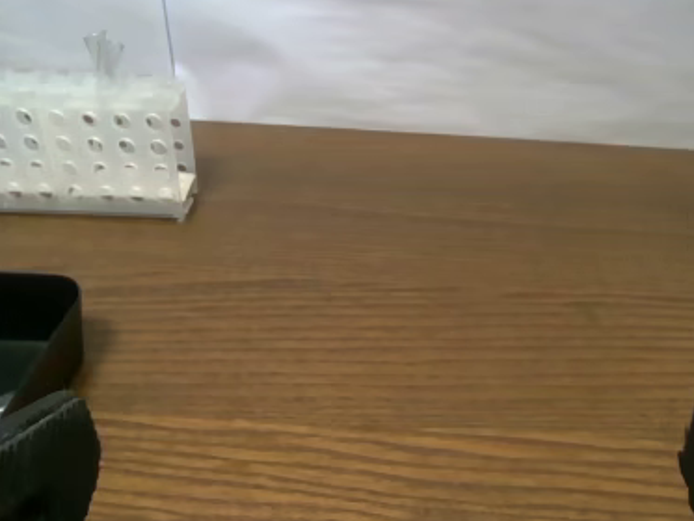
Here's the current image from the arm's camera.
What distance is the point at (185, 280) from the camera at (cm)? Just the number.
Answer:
41.4
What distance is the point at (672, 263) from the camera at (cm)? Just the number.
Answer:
43.9
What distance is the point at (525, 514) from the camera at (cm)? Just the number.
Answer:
27.3
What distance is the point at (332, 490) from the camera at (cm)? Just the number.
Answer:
28.2
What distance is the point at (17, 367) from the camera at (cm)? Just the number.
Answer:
34.2
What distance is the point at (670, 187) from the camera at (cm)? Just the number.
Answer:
54.1
